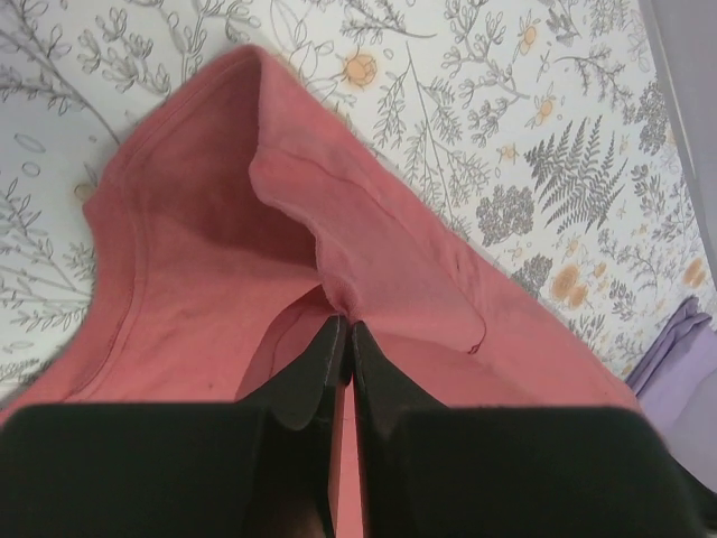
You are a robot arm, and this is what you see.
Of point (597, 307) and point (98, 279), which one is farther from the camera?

Probably point (597, 307).

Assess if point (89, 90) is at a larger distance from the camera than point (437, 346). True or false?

False.

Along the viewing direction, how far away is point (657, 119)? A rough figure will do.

Looks like 41 cm.

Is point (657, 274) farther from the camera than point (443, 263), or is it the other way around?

Point (657, 274), it's more distant.

